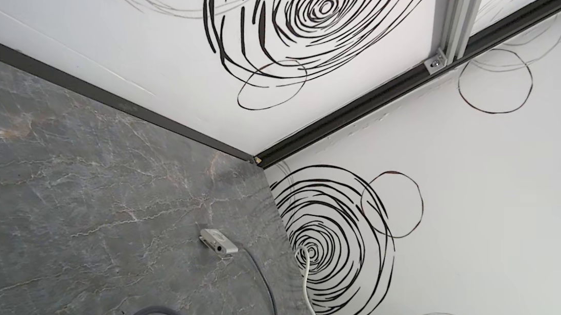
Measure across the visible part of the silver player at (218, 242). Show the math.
Physical span: about 4.4 cm
Endpoints: (202, 229), (232, 254)
Apparent span = sqrt((232 - 202)^2 + (254 - 229)^2) = 39 px
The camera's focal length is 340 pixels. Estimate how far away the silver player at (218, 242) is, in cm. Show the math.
Distance from the camera = focal length * physical span / apparent span = 340 * 4.4 / 39 = 38.4 cm
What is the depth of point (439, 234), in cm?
64.2
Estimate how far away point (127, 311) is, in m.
0.27
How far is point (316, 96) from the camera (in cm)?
62.4
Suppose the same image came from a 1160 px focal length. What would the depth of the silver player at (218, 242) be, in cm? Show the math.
Distance from the camera = focal length * physical span / apparent span = 1160 * 4.4 / 39 = 130.9 cm
